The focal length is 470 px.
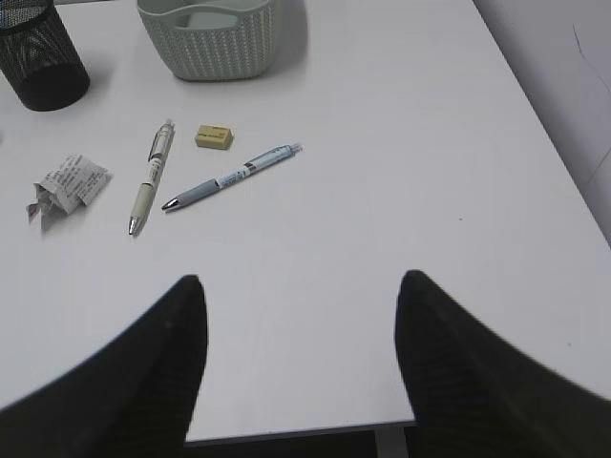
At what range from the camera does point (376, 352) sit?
1.098 feet

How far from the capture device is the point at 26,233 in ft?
1.365

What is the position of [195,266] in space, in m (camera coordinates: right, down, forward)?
(-0.092, 0.046, 0.386)

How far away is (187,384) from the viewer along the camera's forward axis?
10.3 cm

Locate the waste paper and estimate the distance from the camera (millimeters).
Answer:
[66,184], 407 millimeters

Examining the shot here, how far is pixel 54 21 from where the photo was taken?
475mm

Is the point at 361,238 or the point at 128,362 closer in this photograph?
the point at 128,362

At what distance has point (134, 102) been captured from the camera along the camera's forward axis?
0.520 metres

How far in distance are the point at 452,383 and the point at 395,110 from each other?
17.11 inches

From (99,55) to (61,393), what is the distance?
0.592 meters

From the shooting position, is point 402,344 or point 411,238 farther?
point 411,238

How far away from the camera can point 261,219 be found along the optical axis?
0.412 meters

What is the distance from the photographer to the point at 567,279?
0.363 metres

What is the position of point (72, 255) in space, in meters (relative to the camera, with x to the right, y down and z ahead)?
(-0.199, 0.038, 0.399)

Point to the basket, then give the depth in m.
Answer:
(205, 39), 0.481 m

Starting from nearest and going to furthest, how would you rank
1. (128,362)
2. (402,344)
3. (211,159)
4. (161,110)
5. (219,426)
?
(128,362) → (402,344) → (219,426) → (211,159) → (161,110)

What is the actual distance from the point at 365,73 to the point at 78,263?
1.153 feet

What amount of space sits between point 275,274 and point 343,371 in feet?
0.307

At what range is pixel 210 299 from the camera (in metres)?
0.367
